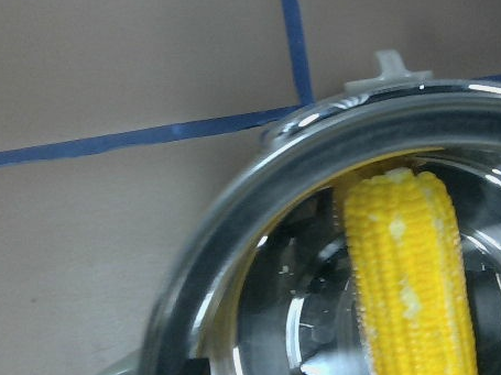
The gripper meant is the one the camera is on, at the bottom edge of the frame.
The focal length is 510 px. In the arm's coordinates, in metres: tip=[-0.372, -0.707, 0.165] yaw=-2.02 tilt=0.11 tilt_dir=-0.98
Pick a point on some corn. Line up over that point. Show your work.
Corn: at (402, 232)
Spot straight below the gripper: (337, 290)
Gap right in the picture ≈ 0.025 m
Gap up in the picture ≈ 0.035 m
Picture right, in the arm's axes = (cos(yaw), sin(yaw)) = (cos(-2.02), sin(-2.02)) = (-0.434, -0.901)
Picture up, in the arm's axes = (-sin(yaw), cos(yaw)) = (0.901, -0.434)
Move = gap right · picture right + gap up · picture up = 0.025 · (-0.434, -0.901) + 0.035 · (0.901, -0.434) = (0.021, -0.038) m
Goal = tip + move = (-0.372, -0.707) + (0.021, -0.038) = (-0.351, -0.745) m
Distance to move = √(0.021² + (-0.038)²) = 0.043 m
Lined up to begin with (within 0.02 m)? 0.043 ≥ 0.02, so no
